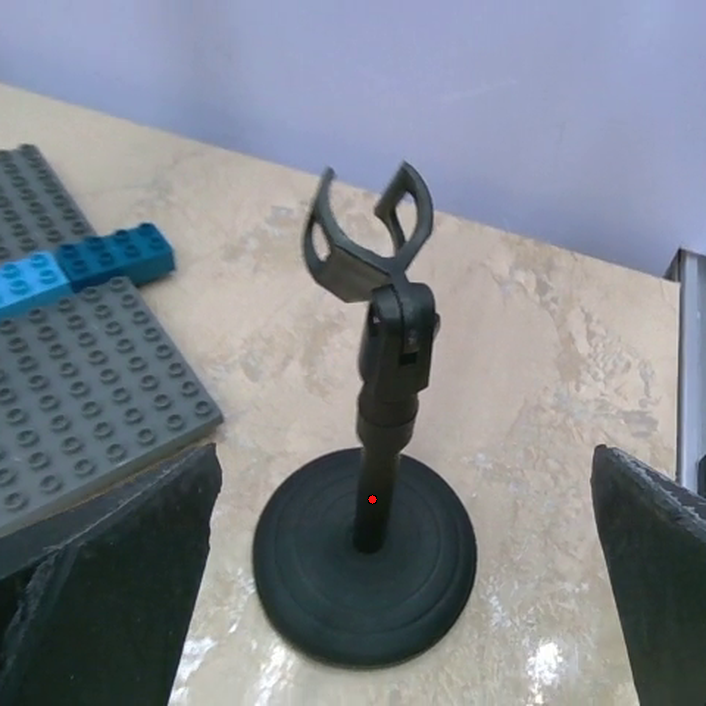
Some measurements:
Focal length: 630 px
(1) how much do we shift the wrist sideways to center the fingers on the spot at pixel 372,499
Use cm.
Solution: 2.0 left
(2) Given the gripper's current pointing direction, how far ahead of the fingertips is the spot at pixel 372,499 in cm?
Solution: 5.6
